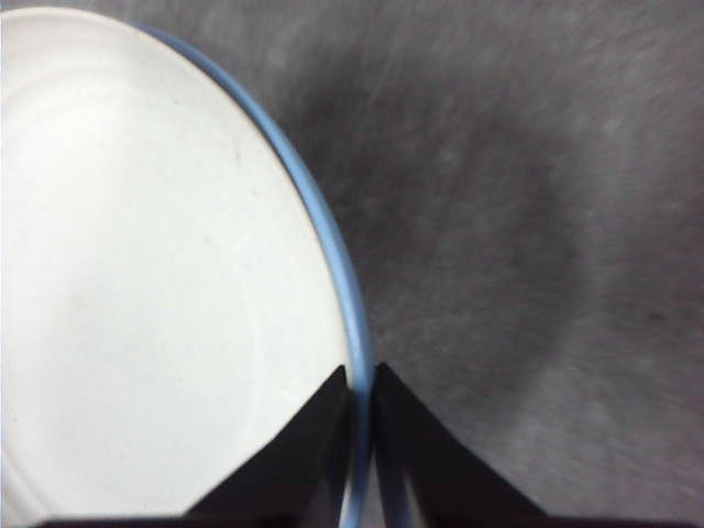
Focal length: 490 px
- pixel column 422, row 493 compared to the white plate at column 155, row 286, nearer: Pixel column 422, row 493.
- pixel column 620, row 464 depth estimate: 183 mm.
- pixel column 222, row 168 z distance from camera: 132 mm.
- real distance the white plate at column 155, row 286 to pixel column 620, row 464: 174 mm.
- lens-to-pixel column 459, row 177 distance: 228 mm.
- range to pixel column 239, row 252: 136 mm.
